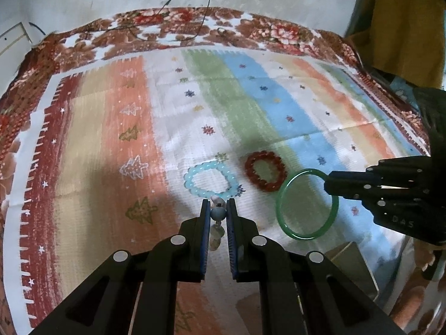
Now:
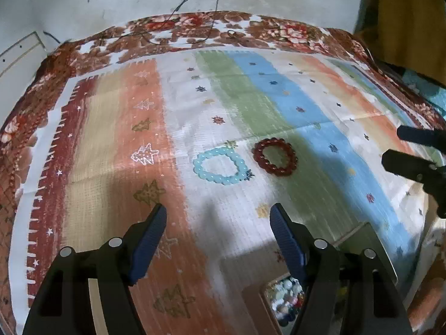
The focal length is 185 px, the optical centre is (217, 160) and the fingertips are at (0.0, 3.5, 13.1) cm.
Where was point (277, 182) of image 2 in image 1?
[267, 198]
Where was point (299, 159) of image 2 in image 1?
[289, 173]
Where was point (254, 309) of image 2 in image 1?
[248, 320]
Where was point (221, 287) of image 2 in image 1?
[217, 301]
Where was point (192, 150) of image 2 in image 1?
[183, 164]
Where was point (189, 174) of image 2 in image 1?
[180, 190]
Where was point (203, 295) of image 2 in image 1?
[201, 309]
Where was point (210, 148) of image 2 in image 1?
[201, 162]
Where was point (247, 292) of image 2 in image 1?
[240, 305]
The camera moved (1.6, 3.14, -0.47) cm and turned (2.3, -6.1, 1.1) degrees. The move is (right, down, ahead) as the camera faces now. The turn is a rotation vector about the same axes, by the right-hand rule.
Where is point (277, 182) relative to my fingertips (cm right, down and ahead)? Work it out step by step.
Match in image 1: (267, 198)
Lens distortion: small
Corrected for the turn = (267, 198) rotated by (-2.3, 6.1, -1.1) degrees = (290, 206)
Disparity in y = 206 - 182 = 24 px
Pixels from centre = 206 - 160 = 46 px
Depth = (focal length × move down - pixels from centre × move ahead) / disparity = (185 × 3.14 - 46 × (-0.47)) / 24 = (580.9 - (-21.62)) / 24 = 602.52 / 24 = 25.1 cm
Right of the camera ≈ 8.4 cm
Down from the camera ≈ 3.1 cm
From the fingertips = (right, down, depth) - fingertips = (8.4, 3.1, 25.1) - (0.0, 3.5, 13.1) = (8.4, -0.4, 12.0) cm
Between the fingers? no
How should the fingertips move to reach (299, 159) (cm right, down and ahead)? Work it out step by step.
Match in image 1: (289, 173)
Lens distortion: small
Corrected for the turn = (289, 173) rotated by (-2.3, 6.1, -1.1) degrees = (313, 180)
Disparity in y = 180 - 159 = 21 px
Pixels from centre = 180 - 160 = 20 px
Depth = (focal length × move down - pixels from centre × move ahead) / disparity = (185 × 3.14 - 20 × (-0.47)) / 21 = (580.9 - (-9.4)) / 21 = 590.3 / 21 = 28.1 cm
Right of the camera ≈ 13.3 cm
Down from the camera ≈ -0.3 cm
From the fingertips = (right, down, depth) - fingertips = (13.3, -0.3, 28.1) - (0.0, 3.5, 13.1) = (13.3, -3.8, 15.0) cm
Between the fingers? no
